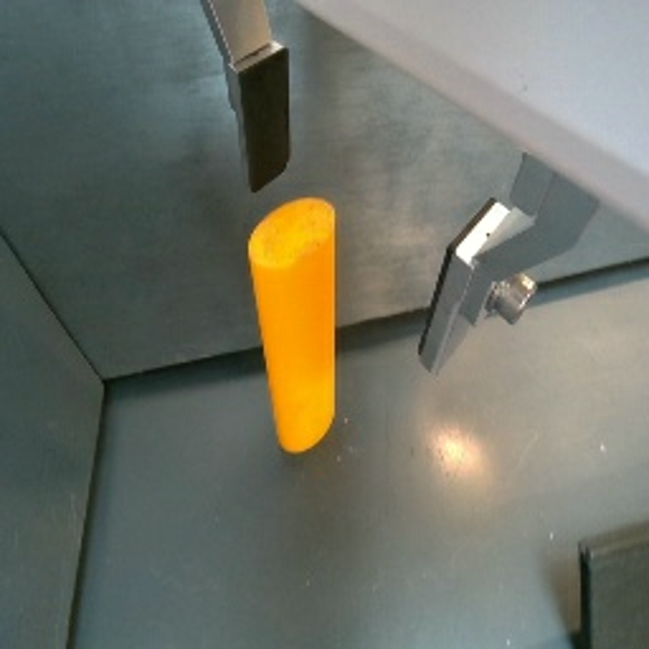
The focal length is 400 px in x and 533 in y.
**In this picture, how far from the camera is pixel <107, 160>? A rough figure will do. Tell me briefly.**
Pixel <107, 160> appears at a camera distance of 9 inches.

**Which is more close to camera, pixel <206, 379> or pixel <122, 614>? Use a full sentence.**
The nearer to the camera, of pixel <206, 379> and pixel <122, 614>, is pixel <122, 614>.

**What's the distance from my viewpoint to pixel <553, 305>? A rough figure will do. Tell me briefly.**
Pixel <553, 305> appears at a camera distance of 10 inches.

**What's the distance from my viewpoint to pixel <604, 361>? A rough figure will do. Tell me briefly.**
Pixel <604, 361> sits 9 inches from the camera.

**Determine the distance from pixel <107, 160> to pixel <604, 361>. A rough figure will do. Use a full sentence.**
Measured in 3D, the distance from pixel <107, 160> to pixel <604, 361> is 12 inches.

